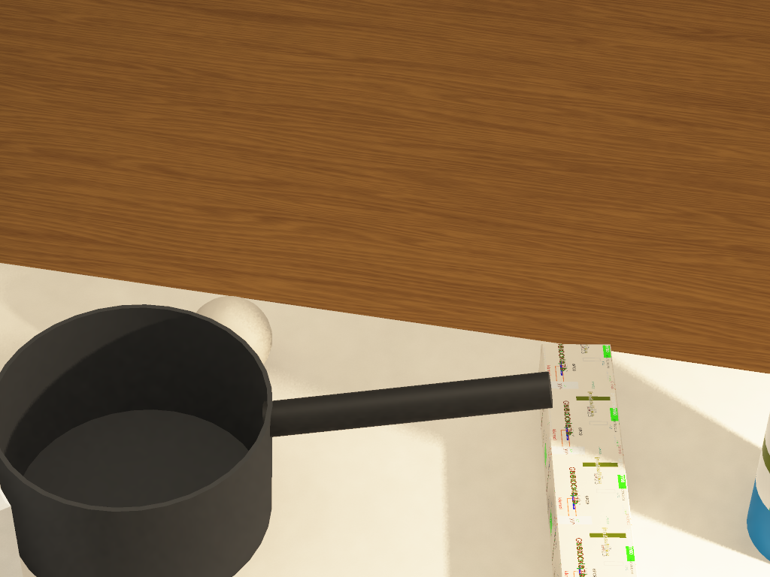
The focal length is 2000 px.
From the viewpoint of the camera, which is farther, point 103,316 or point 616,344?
point 616,344

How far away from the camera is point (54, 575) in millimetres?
1200

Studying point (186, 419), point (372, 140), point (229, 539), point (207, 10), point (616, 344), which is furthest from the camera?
point (207, 10)

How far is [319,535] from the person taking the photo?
124.8cm

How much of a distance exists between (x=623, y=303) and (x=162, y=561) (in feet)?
4.448

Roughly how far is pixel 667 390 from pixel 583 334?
1.070 meters

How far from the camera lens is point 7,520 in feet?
3.505

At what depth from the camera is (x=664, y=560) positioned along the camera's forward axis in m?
1.238

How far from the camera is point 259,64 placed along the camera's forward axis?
2792 mm

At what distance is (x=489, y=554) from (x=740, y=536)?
159 millimetres

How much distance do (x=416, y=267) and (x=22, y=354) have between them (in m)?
1.293

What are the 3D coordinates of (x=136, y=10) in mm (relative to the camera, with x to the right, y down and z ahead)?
(-358, -400, 2879)

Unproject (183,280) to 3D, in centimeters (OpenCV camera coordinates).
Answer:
(-24.9, -1.0, 247.0)

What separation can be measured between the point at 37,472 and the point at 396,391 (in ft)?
0.823

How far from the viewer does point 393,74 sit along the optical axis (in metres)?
2.781

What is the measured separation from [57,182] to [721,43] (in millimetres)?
960

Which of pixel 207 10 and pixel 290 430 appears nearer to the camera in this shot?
pixel 290 430

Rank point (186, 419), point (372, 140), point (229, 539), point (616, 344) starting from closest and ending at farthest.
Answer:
point (229, 539) < point (186, 419) < point (616, 344) < point (372, 140)

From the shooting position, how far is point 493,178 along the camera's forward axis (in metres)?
2.622

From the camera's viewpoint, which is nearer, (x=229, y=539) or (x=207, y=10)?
(x=229, y=539)

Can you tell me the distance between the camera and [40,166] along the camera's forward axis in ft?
8.607

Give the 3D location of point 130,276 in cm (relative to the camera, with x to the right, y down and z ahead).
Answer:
(-31.5, -1.5, 247.4)

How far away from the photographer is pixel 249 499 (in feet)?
3.914
